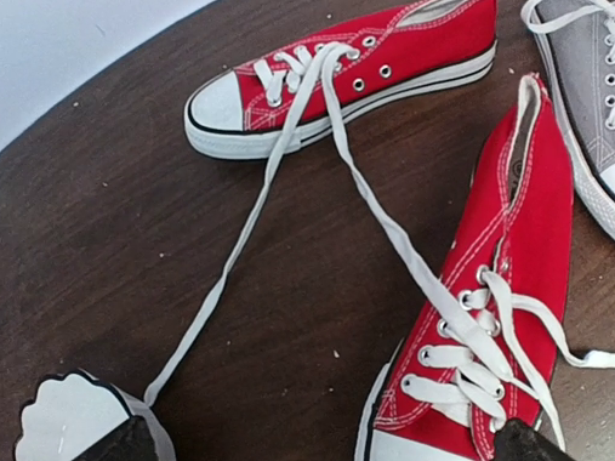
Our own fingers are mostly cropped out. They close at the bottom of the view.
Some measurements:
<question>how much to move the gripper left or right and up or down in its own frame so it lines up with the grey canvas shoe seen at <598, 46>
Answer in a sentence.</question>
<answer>It's 7.3 inches right and 4.6 inches up in the gripper's frame.</answer>
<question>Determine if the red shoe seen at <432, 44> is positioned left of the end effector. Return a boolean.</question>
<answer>false</answer>
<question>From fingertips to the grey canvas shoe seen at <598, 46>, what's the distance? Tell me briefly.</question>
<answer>Approximately 11.3 inches.</answer>
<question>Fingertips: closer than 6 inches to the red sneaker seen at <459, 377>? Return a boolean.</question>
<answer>true</answer>
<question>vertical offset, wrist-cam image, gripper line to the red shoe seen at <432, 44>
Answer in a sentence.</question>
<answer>That's 4.0 inches up, gripper frame.</answer>
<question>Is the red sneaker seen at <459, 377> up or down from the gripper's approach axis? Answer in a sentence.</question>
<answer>To aim directly at the red sneaker seen at <459, 377>, the end effector must shift, in its own frame, down.</answer>
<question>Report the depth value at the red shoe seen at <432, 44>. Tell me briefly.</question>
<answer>9.9 inches, roughly.</answer>
